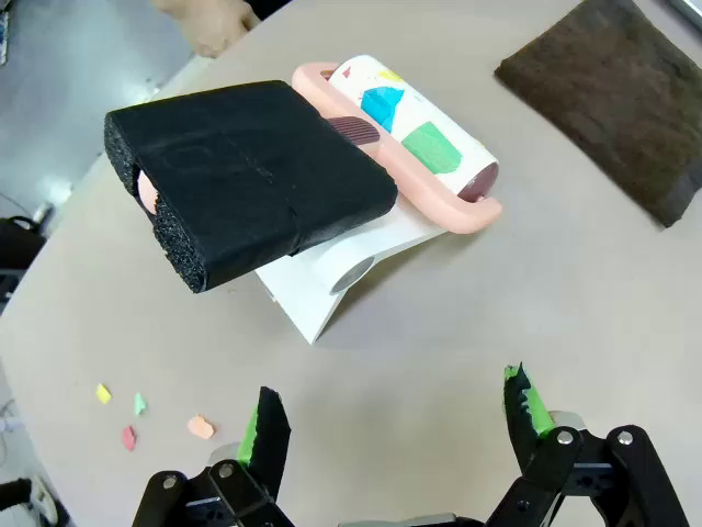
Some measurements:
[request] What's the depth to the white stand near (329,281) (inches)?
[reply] 6.2 inches
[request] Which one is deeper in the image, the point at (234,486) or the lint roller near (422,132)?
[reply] The lint roller near (422,132)
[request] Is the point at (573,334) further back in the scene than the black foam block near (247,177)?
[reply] Yes
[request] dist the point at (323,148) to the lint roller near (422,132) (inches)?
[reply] 2.7 inches
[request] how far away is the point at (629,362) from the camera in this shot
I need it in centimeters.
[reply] 21.0 centimeters
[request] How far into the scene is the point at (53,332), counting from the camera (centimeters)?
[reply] 29.0 centimeters
